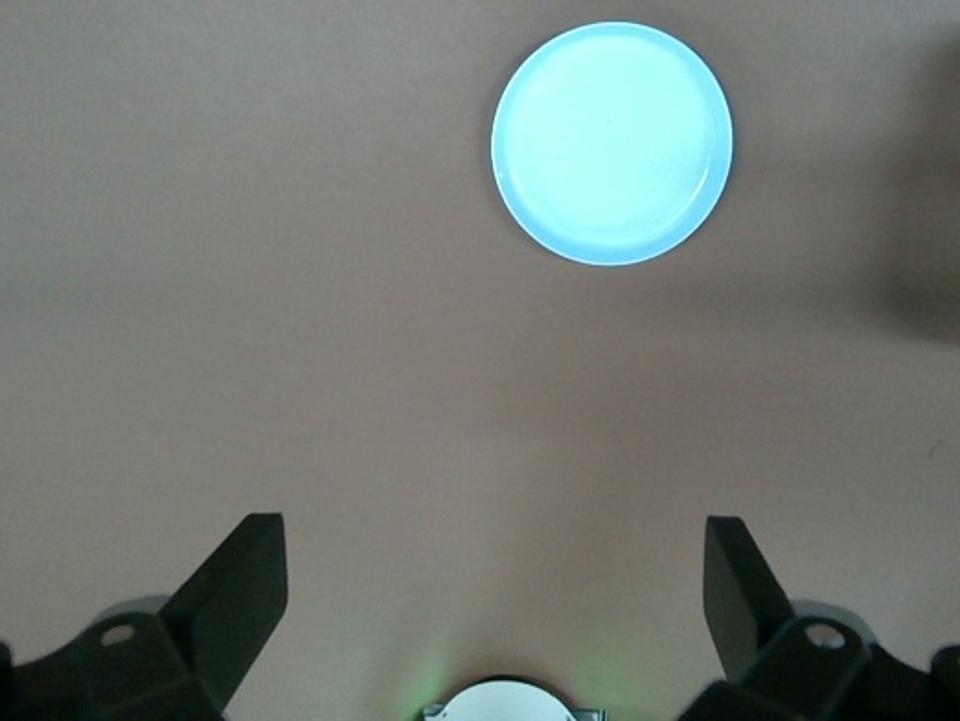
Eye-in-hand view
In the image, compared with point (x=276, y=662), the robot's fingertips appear higher.
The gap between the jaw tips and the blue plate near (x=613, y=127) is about 44.0 cm.
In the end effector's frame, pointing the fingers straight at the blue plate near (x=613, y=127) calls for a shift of 6.7 cm right and 15.2 cm up.
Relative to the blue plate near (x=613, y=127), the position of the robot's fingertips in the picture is lower.
